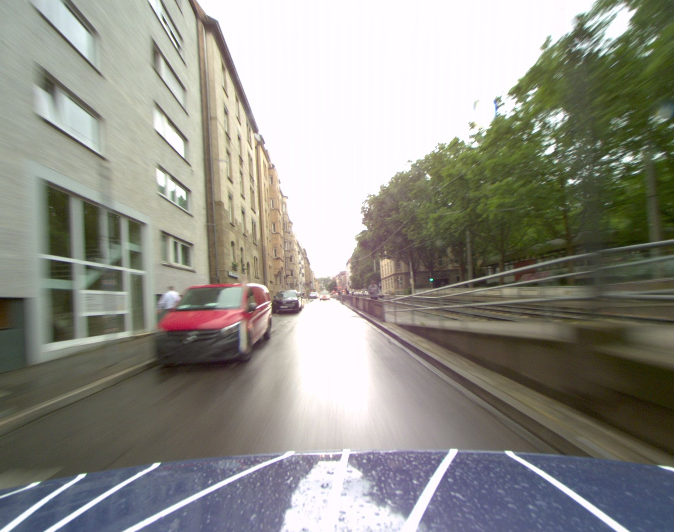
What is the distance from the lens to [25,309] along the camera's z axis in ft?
23.1

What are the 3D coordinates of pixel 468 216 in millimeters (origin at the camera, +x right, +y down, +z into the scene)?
(13086, -4840, 31478)

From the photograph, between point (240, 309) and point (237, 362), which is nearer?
point (237, 362)

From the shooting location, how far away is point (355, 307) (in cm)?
2287

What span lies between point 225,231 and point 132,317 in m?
12.0

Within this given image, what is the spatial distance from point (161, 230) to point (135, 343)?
4.80 meters

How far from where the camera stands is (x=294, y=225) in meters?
75.4

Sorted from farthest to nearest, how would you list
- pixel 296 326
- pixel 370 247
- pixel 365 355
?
pixel 370 247
pixel 296 326
pixel 365 355

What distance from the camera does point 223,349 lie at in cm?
635

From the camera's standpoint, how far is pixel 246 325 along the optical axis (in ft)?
23.8

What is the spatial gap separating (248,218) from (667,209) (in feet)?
114

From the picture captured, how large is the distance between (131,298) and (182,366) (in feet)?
23.2

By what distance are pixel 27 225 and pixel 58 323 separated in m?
3.89

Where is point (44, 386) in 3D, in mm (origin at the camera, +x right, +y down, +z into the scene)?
(-5326, 2212, 5814)

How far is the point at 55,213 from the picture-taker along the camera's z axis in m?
11.6

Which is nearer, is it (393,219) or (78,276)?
(78,276)

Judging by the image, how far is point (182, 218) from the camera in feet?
50.1

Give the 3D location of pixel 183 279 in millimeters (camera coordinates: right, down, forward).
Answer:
(-6990, 633, 14738)

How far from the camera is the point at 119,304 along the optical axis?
10199mm

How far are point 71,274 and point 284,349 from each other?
5849 millimetres

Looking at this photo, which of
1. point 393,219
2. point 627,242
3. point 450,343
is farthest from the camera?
point 393,219

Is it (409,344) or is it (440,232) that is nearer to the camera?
(409,344)

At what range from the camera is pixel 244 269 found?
1018 inches
